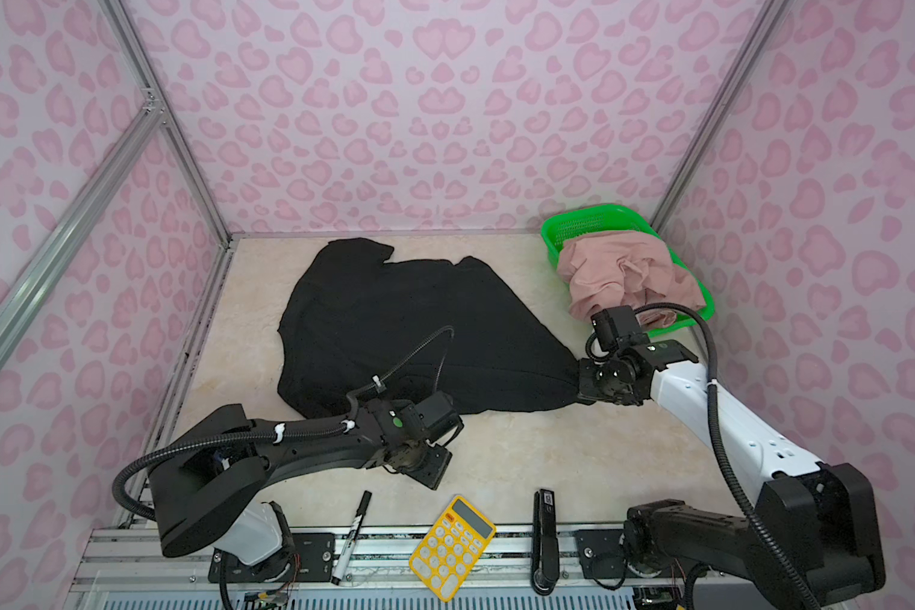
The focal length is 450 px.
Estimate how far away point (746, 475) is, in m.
0.460
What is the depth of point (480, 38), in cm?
89.1
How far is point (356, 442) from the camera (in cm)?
54.6
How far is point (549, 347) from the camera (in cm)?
100.5
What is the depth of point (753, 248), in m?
0.922
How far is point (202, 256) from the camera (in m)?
1.183
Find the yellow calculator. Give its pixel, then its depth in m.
(446, 557), 0.735 m
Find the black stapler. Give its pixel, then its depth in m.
(546, 562), 0.694 m
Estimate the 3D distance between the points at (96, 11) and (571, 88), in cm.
91.3
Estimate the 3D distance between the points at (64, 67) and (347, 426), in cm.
73.2
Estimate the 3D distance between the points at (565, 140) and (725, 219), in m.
0.393
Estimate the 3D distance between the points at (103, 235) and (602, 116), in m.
1.047
